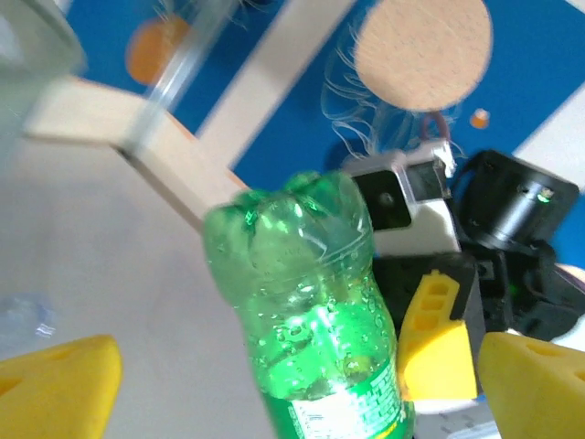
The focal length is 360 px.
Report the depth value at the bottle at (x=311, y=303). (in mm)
121
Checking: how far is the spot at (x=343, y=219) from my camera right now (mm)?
123
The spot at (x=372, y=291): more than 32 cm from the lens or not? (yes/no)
No
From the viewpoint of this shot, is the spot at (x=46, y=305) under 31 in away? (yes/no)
Yes
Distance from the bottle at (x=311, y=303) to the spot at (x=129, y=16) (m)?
0.720
